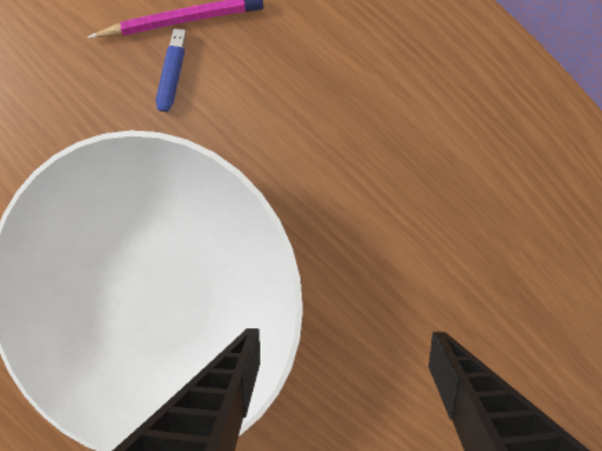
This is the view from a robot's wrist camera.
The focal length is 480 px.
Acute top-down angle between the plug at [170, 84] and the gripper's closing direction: 83°
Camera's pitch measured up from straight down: 2°
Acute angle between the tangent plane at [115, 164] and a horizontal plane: 53°
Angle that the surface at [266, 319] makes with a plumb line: 43°
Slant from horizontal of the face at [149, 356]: 4°
